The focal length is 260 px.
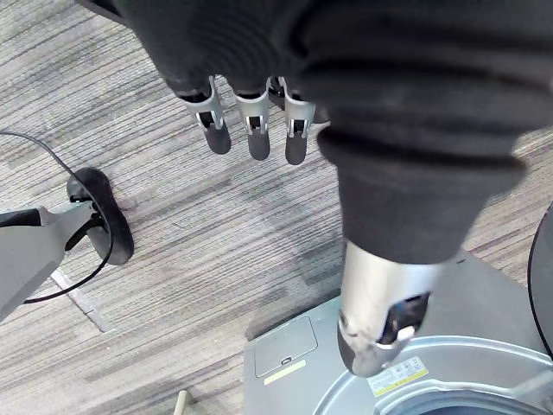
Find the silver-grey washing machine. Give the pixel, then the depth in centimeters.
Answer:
(415,372), 38.4 centimeters

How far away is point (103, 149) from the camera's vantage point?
462 mm

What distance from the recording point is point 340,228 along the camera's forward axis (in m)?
0.543

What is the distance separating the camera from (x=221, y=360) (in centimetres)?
62.1

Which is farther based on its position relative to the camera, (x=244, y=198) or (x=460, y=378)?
(x=244, y=198)

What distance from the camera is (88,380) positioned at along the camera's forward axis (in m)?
0.606

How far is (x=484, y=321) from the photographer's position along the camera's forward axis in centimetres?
40.3

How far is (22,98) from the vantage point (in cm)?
42.7

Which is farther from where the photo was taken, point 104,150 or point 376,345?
point 104,150

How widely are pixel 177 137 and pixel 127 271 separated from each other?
291mm

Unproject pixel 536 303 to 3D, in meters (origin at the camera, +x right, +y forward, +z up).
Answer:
(0.345, 0.353, -0.119)

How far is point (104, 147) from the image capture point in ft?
1.512

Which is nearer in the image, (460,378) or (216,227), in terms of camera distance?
(460,378)

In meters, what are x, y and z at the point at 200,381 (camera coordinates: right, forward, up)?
(-0.204, 0.637, -0.404)

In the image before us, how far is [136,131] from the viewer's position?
458 millimetres

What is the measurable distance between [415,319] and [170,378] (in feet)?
2.386
